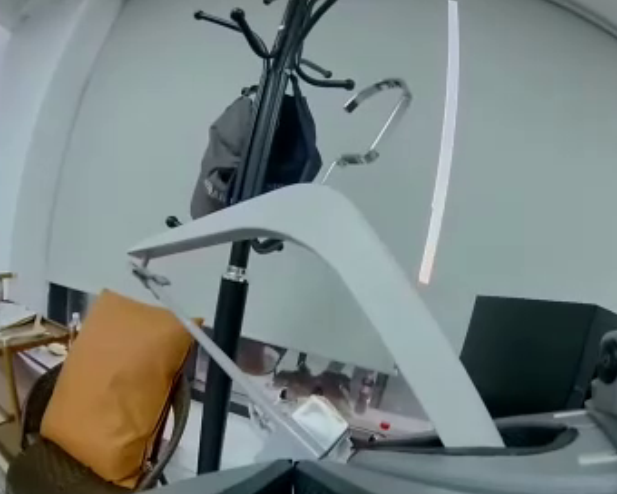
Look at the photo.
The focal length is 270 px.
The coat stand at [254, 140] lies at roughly 48.2 cm from the camera.
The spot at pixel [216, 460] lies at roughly 41.3 cm from the camera.
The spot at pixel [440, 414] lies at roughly 8.8 cm from the camera.
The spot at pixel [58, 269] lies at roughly 113.2 cm from the camera.
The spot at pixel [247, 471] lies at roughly 7.3 cm from the camera.
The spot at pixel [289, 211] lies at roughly 17.6 cm from the camera.
